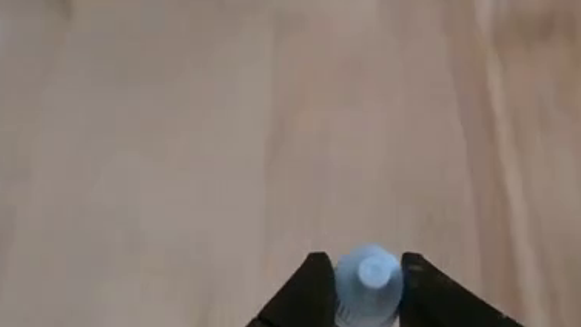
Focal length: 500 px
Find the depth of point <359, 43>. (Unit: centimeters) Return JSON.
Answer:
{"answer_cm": 20.8}
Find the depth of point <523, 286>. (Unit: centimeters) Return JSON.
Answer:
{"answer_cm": 16.0}
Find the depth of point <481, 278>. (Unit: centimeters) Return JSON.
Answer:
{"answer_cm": 16.2}
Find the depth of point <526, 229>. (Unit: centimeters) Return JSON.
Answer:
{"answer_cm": 16.9}
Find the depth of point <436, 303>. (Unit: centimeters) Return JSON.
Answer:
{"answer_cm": 7.7}
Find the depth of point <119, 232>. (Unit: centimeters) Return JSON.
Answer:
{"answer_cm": 17.4}
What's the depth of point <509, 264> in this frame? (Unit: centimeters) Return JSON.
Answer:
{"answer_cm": 16.4}
